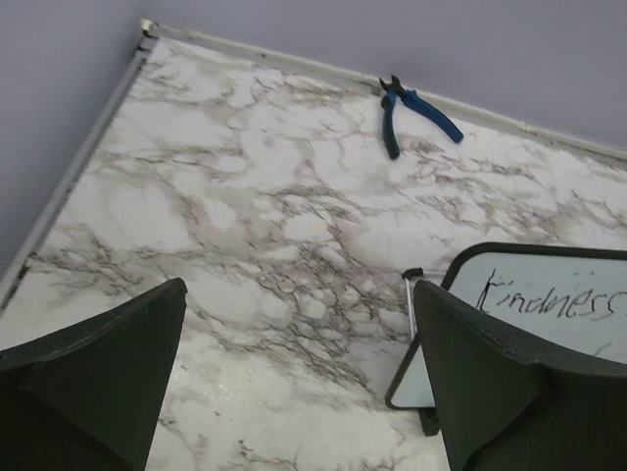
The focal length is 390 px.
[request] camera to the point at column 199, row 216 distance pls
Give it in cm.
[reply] Approx. 43.9 centimeters
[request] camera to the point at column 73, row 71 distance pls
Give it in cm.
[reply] Approx. 44.8 centimeters
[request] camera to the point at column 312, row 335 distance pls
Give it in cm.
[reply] Approx. 40.4 centimeters
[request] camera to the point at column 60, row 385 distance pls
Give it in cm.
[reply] Approx. 7.6 centimeters
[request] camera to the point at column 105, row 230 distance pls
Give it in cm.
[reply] Approx. 41.1 centimeters
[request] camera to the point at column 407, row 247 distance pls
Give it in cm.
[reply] Approx. 47.1 centimeters
